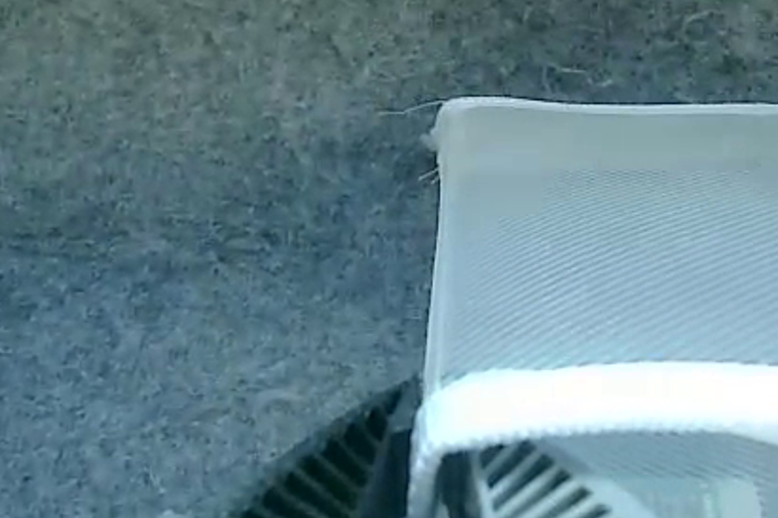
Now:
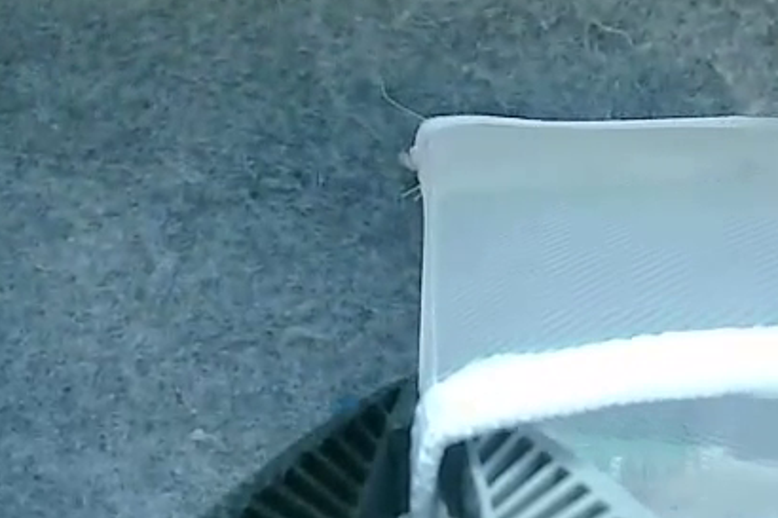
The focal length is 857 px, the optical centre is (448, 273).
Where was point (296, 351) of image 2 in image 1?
[272, 417]
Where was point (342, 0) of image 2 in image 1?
[304, 66]
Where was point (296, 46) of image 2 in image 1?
[260, 112]
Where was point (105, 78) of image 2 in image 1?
[69, 158]
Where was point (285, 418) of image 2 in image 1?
hidden
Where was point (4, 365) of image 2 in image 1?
out of view
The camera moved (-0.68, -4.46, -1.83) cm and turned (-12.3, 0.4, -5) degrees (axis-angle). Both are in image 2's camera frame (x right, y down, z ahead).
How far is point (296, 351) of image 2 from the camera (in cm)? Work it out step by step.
In image 1: (272, 417)
Lens distortion: small
Without the rotation = (272, 417) rotated by (12.3, -0.4, 5) degrees = (264, 216)
Shift in y = 216 − 351 = -135 px
Pixels from centre = 216 − 273 = -57 px
Depth = (focal length × move down − pixels from centre × move ahead) / shift = (857 × (-4.46) − (-57) × (-1.83)) / (-135) = (-3822.22 − 104.31) / (-135) = -3926.53 / (-135) = 29.1 cm
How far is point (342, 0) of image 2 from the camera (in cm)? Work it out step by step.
In image 1: (304, 66)
Lens distortion: small
Without the rotation = (304, 66) rotated by (12.3, -0.4, 5) degrees = (314, -156)
Shift in y = -156 − 0 = -156 px
Pixels from centre = -156 − 273 = -429 px
Depth = (focal length × move down − pixels from centre × move ahead) / shift = (857 × (-4.46) − (-429) × (-1.83)) / (-156) = (-3822.22 − 785.07) / (-156) = -4607.29 / (-156) = 29.5 cm
